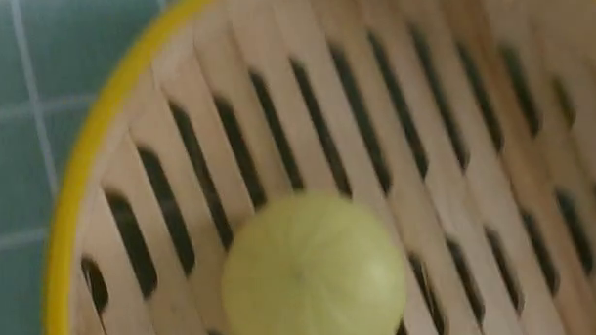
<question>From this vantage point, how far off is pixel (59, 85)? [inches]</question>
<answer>approximately 12.3 inches</answer>
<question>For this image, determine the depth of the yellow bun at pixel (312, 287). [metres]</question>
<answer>approximately 0.248 metres</answer>
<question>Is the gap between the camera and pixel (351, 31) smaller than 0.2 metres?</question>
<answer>no</answer>
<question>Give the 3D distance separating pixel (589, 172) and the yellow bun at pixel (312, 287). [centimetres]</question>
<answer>approximately 11.2 centimetres</answer>
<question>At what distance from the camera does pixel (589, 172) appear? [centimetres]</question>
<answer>approximately 29.7 centimetres</answer>
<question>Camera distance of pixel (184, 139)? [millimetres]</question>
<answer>approximately 285 millimetres</answer>
